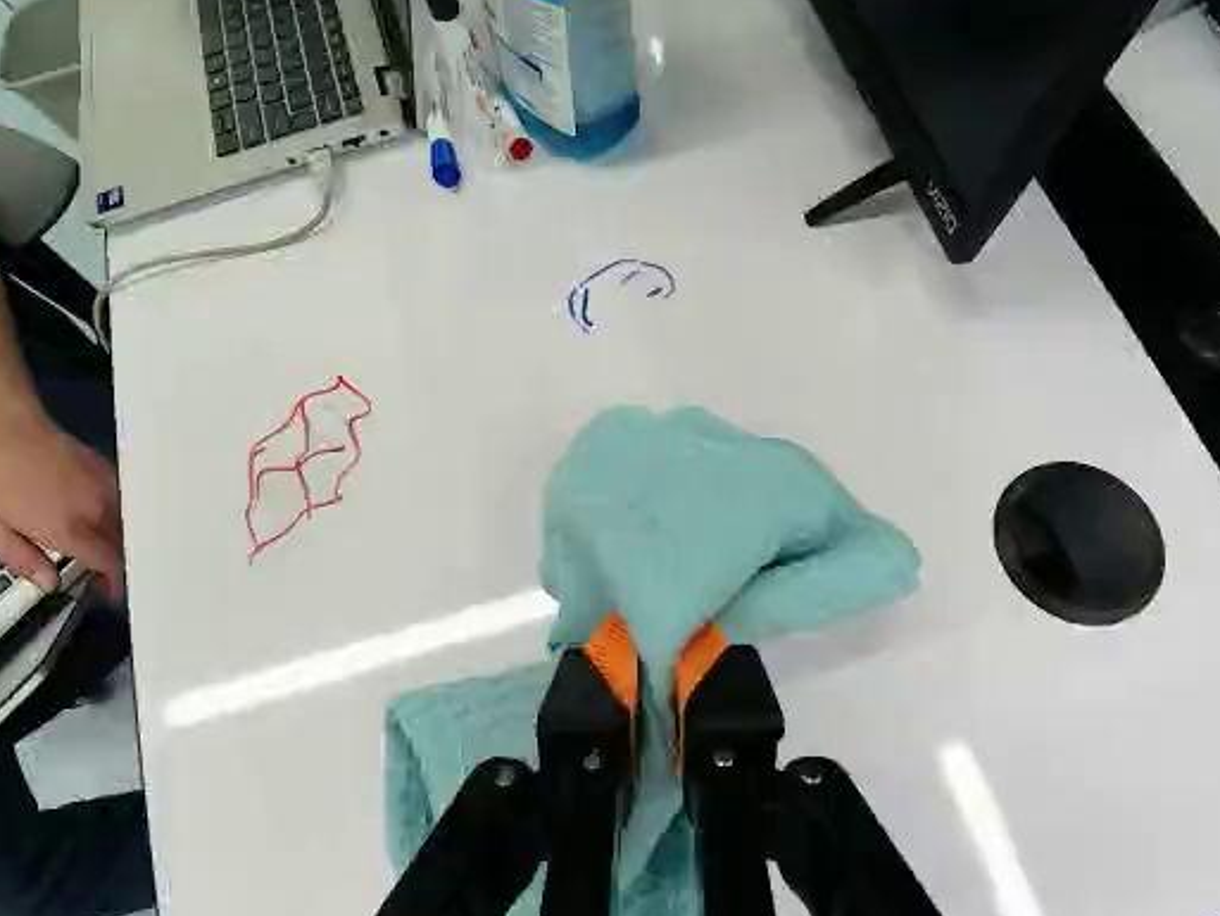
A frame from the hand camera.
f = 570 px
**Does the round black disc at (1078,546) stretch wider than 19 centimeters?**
no

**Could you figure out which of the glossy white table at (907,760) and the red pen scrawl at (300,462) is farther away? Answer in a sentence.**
In this photo, of the glossy white table at (907,760) and the red pen scrawl at (300,462), the more distant one is the red pen scrawl.

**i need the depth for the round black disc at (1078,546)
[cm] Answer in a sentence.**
Measured from the camera, the round black disc at (1078,546) is 30.3 centimeters away.

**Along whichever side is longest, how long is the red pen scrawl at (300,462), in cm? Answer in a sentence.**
Taking its longest dimension, the red pen scrawl at (300,462) measures about 9.9 centimeters.

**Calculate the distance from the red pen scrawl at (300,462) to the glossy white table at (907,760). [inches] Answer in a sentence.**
A straight line from the red pen scrawl at (300,462) to the glossy white table at (907,760) would be 14.4 inches long.

